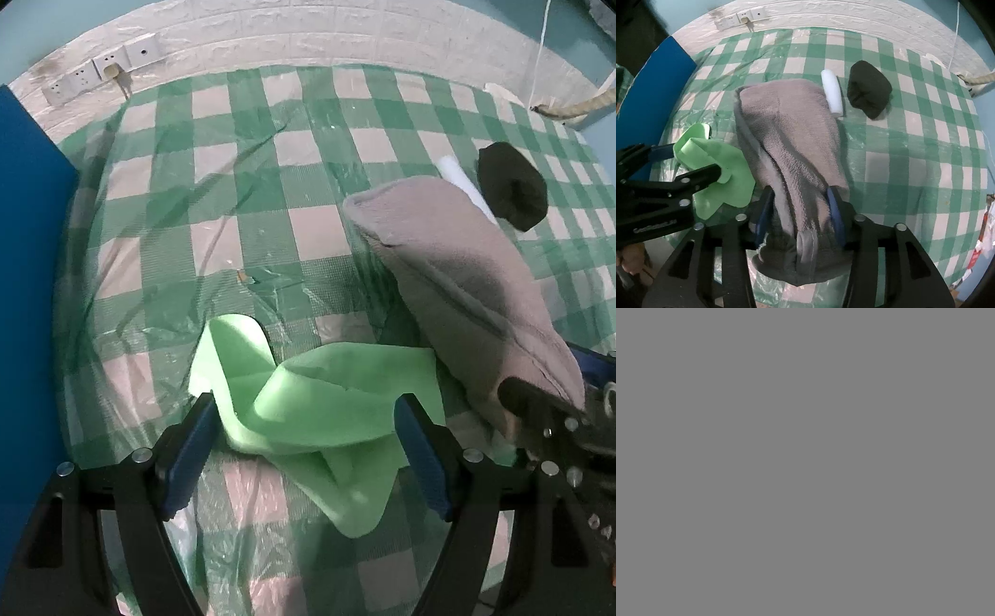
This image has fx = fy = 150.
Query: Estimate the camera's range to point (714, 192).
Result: 149mm.
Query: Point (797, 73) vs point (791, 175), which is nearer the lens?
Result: Point (791, 175).
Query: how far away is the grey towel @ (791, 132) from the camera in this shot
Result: 127mm.
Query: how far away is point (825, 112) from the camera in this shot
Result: 140mm.
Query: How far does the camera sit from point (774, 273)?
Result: 79mm.
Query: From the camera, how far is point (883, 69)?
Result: 171mm.
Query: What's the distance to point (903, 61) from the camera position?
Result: 164mm.
